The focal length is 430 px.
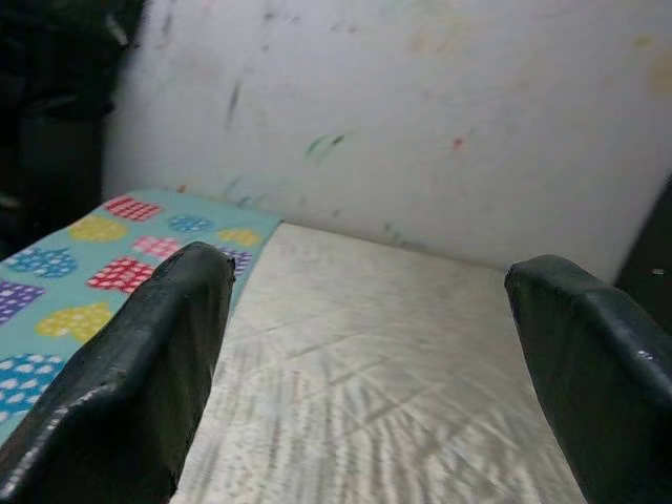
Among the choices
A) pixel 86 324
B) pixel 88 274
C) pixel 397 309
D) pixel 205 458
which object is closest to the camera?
pixel 205 458

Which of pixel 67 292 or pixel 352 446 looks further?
pixel 67 292

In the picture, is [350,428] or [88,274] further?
[88,274]

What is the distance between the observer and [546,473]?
648mm

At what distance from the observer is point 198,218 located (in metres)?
1.21

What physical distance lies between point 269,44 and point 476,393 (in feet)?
3.45

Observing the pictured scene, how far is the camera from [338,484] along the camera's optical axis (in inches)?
21.56

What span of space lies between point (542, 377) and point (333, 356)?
72.7 centimetres

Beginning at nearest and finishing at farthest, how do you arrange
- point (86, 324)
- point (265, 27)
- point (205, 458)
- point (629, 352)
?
point (629, 352)
point (205, 458)
point (86, 324)
point (265, 27)

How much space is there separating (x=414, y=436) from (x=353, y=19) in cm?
107.5

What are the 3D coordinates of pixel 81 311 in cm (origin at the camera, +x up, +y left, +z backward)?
(-11.3, 44.2, -74.6)

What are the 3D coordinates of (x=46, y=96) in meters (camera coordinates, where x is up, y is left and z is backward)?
(0.327, 0.630, -0.938)

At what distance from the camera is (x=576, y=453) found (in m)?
0.08

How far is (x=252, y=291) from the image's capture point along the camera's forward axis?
94.1cm

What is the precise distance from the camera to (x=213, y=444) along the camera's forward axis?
559 millimetres

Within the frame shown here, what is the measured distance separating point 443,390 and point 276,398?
0.31 m

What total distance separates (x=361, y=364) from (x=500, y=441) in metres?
0.26

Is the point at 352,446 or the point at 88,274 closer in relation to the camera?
the point at 352,446

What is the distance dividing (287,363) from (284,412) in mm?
113

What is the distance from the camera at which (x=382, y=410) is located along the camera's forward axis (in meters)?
0.69

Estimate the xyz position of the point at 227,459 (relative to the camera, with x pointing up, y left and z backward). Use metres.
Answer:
(-0.269, 0.138, -0.544)

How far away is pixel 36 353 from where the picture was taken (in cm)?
63.6

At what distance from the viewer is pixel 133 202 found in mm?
1201
